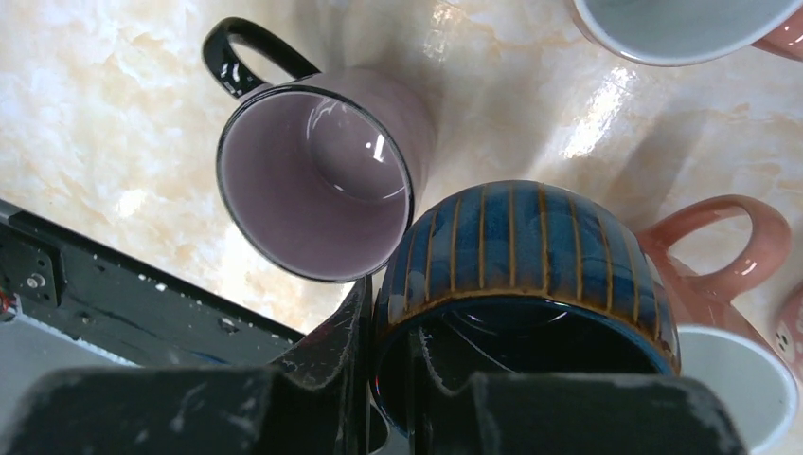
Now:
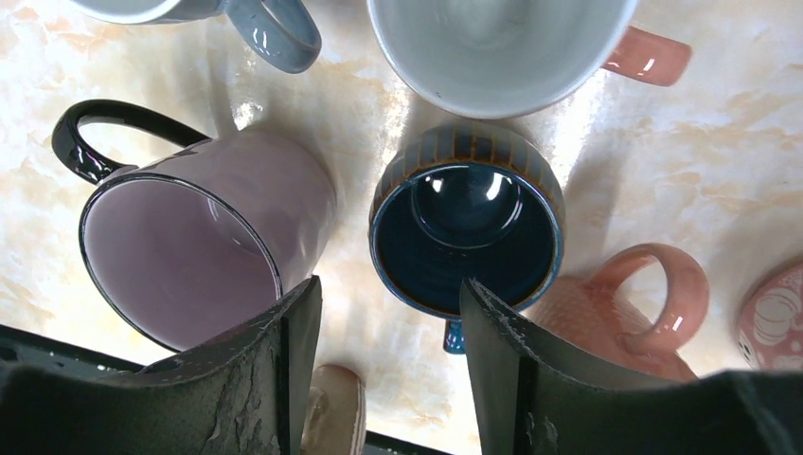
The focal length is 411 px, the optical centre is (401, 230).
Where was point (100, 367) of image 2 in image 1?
[141, 276]
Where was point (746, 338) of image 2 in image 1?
[786, 329]
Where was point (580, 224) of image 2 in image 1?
[652, 199]
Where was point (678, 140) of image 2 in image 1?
[768, 131]
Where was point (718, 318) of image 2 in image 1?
[759, 309]
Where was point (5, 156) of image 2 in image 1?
[91, 49]
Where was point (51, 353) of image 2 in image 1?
[94, 255]
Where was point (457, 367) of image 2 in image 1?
hidden
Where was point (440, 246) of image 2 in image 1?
hidden
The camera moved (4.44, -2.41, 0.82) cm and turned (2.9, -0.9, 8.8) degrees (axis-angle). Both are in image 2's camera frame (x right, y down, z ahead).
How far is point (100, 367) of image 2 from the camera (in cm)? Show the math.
Match in image 1: (141, 276)
Lens distortion: small
Without the rotation = (141, 276) rotated by (-2.9, 0.9, -8.8) degrees = (159, 335)
Parallax in x = 159 − 100 = 59 px
Pixels from centre = 159 − 401 = -242 px
Depth = (focal length × move right − pixels from centre × move ahead) ÷ parallax = (411 × 4.44 − (-242) × 0.82) ÷ 59 = (1824.84 − (-198.44)) ÷ 59 = 2023.28 ÷ 59 = 34.3 cm
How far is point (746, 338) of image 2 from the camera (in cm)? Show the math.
Match in image 1: (786, 329)
Lens distortion: small
Without the rotation = (786, 329) rotated by (-2.9, 0.9, -8.8) degrees = (815, 290)
Parallax in x = 815 − 746 = 69 px
Pixels from centre = 815 − 401 = 414 px
Depth = (focal length × move right − pixels from centre × move ahead) ÷ parallax = (411 × 4.44 − 414 × 0.82) ÷ 69 = (1824.84 − 339.48) ÷ 69 = 1485.36 ÷ 69 = 21.5 cm
